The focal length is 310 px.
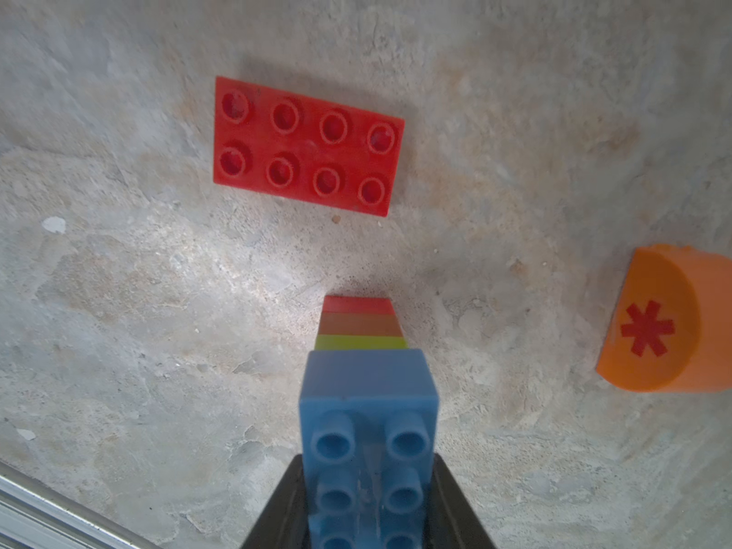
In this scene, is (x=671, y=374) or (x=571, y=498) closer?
(x=671, y=374)

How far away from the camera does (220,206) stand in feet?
0.439

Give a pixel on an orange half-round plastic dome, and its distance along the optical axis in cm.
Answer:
(684, 323), 12.6 cm

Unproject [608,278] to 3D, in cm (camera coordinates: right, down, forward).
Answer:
(11.9, 0.2, 15.2)

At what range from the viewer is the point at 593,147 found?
0.444 ft

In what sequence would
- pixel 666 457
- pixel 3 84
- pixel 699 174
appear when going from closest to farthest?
pixel 3 84
pixel 699 174
pixel 666 457

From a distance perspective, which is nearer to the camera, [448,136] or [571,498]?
[448,136]

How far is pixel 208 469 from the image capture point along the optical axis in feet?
0.558

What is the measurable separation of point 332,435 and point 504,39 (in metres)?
0.144

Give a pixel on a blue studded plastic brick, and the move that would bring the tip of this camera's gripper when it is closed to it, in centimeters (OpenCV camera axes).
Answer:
[366, 398], offset (0.0, -3.0, -2.5)

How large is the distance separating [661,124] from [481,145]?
7.7 centimetres

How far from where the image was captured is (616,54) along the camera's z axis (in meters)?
0.126

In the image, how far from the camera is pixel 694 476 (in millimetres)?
192

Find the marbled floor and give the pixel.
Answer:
[128,294]

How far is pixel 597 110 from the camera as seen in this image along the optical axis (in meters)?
0.132

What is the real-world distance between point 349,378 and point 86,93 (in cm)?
14.3

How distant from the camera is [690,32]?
4.95 inches

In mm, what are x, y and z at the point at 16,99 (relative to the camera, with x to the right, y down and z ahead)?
(-132, -62, 119)

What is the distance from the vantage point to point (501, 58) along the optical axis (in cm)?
12.5

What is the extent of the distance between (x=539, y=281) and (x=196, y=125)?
6.50 inches
